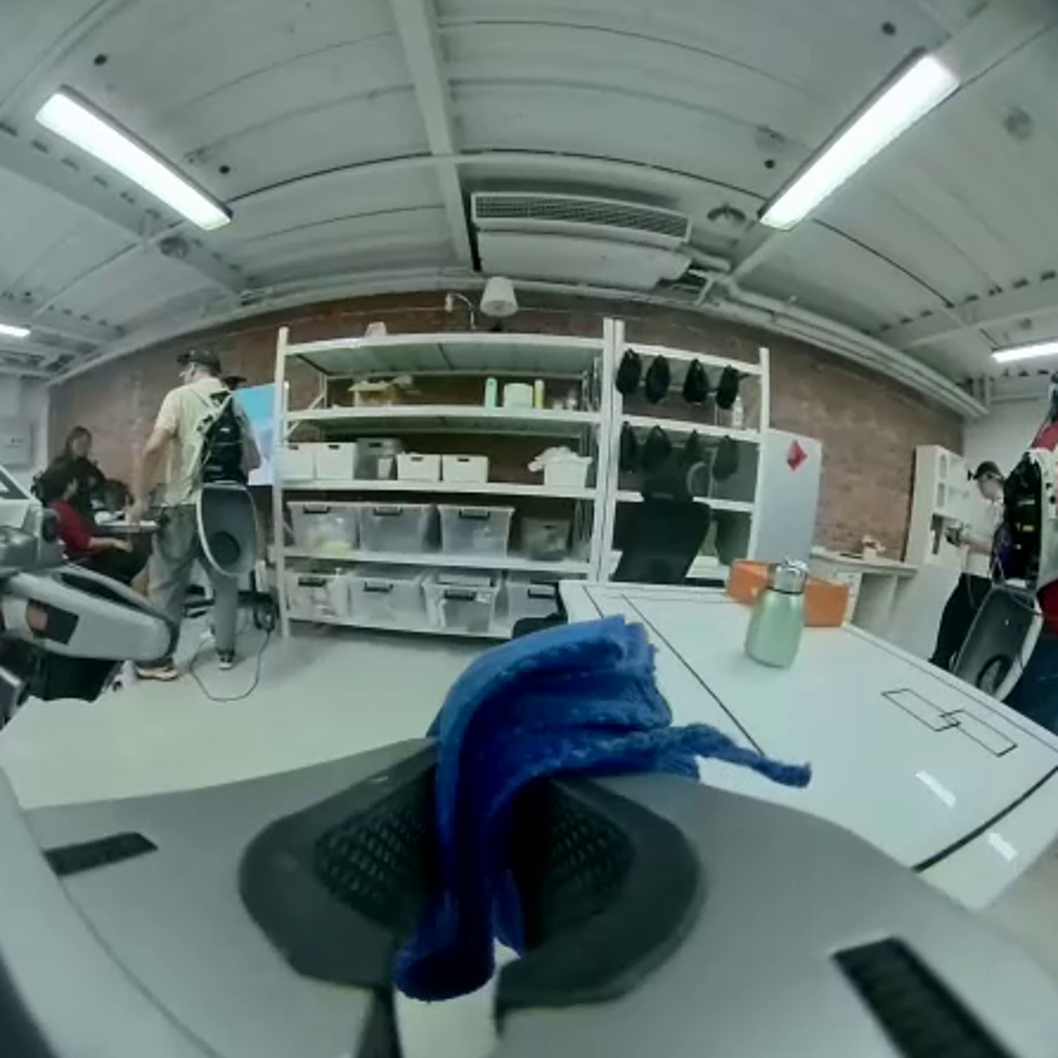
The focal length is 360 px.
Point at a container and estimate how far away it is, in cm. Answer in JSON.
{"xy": [469, 529], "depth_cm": 203.0}
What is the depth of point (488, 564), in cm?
201.4
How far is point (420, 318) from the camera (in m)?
2.429
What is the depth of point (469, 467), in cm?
197.5
